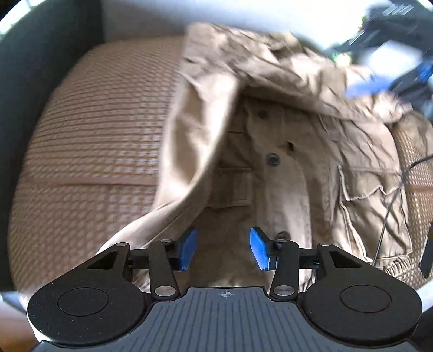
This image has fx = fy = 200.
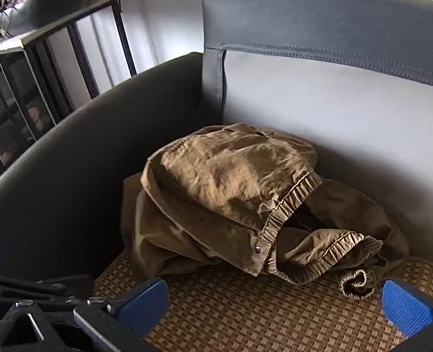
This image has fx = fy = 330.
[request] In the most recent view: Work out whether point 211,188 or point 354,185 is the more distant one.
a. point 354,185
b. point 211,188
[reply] a
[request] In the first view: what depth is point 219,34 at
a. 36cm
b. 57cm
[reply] a
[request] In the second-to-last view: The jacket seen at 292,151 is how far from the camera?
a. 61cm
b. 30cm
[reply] b
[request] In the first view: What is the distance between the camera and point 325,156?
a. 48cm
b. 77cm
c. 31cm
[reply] c
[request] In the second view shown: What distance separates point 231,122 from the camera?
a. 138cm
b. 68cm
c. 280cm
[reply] b
